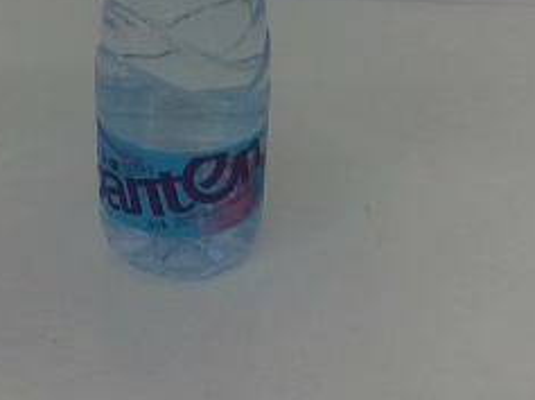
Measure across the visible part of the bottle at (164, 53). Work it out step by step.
Real size ≈ 6.1 cm
Endpoints: (98, 53), (269, 53)
Size in the image = 269 − 98 = 171 px
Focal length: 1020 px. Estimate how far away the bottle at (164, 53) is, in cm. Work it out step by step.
Depth = focal length × real size ÷ size in the image = 1020 × 6.1 ÷ 171 = 36.4 cm
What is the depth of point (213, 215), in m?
0.374
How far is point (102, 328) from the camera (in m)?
0.368
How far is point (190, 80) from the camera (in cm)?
34.8
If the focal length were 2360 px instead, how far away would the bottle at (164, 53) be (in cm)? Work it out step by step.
Depth = focal length × real size ÷ size in the image = 2360 × 6.1 ÷ 171 = 84.2 cm
